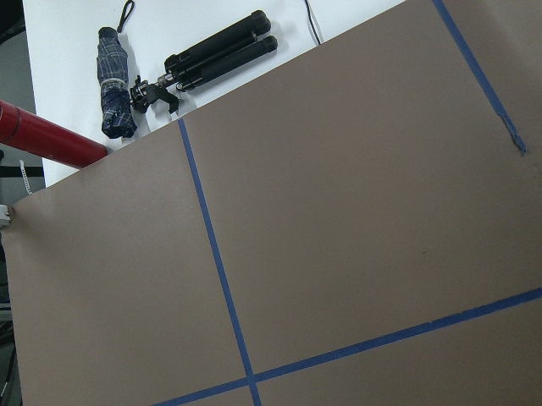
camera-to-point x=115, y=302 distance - 0.599 m
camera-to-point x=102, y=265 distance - 0.621 m
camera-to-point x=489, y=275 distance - 0.435 m
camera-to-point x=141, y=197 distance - 0.619 m
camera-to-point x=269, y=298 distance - 0.518 m
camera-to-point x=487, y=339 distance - 0.425 m
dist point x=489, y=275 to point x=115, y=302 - 0.511 m
